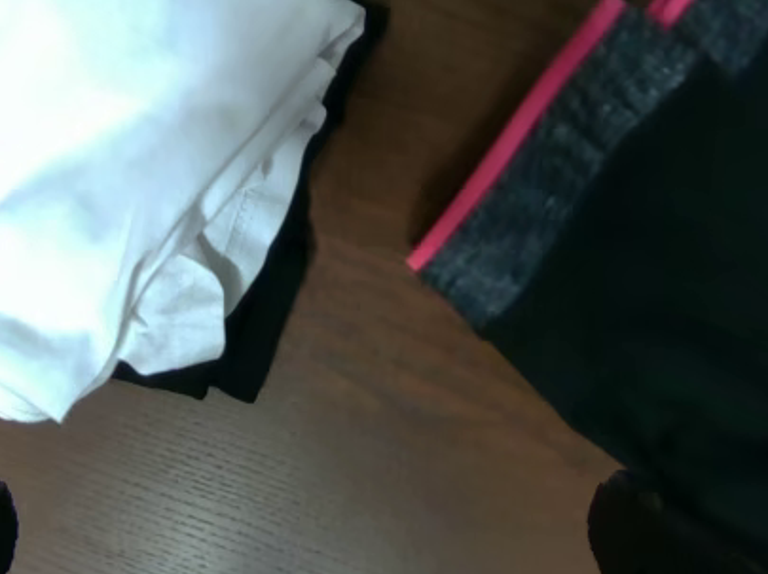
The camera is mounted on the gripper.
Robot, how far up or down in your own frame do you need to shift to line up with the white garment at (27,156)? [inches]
Nudge it 0.7 in up.
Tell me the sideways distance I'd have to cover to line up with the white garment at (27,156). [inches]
Best guess: 3.9 in left.
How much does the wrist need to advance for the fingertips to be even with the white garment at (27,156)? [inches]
Approx. 5.8 in.
